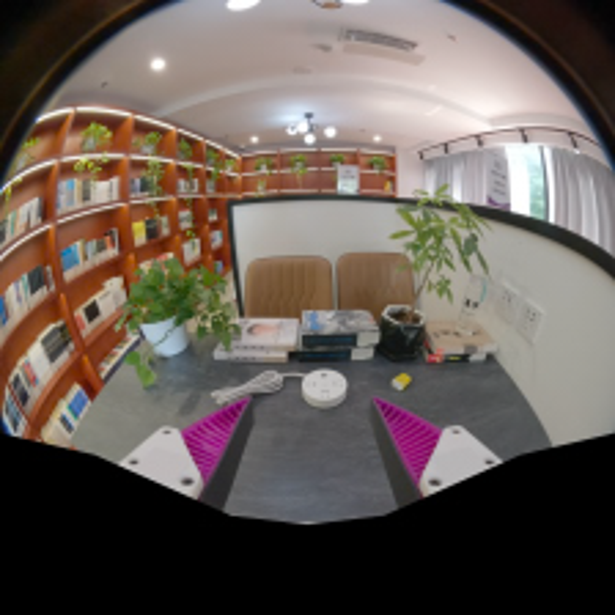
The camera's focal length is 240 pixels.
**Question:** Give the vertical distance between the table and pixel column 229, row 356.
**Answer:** approx. 17 millimeters

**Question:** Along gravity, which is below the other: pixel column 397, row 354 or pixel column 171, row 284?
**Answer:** pixel column 397, row 354

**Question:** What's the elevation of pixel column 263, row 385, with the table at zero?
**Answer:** approx. 26 millimeters

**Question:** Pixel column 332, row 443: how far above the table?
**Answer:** approx. 0 millimeters

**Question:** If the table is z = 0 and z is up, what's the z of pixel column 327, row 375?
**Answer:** approx. 31 millimeters

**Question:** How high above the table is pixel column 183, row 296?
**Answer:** approx. 188 millimeters

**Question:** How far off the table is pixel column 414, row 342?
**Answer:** approx. 63 millimeters

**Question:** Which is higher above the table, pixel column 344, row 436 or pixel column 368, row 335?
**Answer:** pixel column 368, row 335

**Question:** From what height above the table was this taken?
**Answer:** approx. 406 millimeters

